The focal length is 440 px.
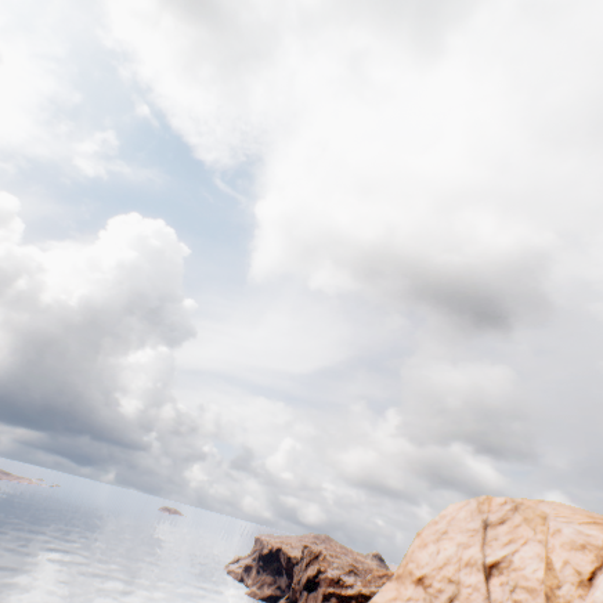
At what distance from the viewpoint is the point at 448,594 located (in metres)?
41.6

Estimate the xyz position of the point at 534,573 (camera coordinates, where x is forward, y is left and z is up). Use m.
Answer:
(36.71, -16.81, -19.90)

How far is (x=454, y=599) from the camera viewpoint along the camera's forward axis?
134 feet

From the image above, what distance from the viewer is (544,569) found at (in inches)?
1407

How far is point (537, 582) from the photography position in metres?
35.8

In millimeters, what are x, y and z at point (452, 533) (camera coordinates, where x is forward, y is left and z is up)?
(46180, -13892, -21853)

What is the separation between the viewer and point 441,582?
141 ft

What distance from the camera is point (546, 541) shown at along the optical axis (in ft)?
118

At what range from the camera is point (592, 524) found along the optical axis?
33.7m

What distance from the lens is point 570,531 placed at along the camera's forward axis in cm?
3384

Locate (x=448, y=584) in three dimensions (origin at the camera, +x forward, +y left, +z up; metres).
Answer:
(42.27, -12.24, -24.29)

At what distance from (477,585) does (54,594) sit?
241ft

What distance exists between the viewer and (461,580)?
41633 millimetres
